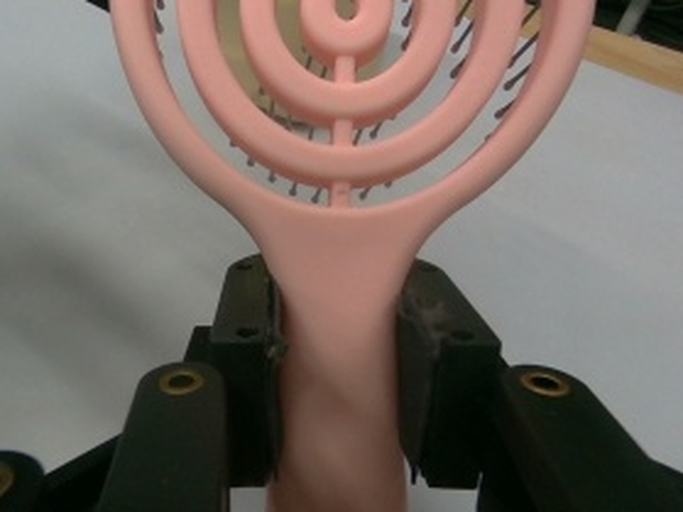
the surface at 177,292 distance from the surface at 324,317 (meters) = 0.159
the surface at 243,451 distance from the surface at 441,415 (meters) = 0.026
the surface at 520,287 distance from the surface at 414,233 (meters) = 0.176
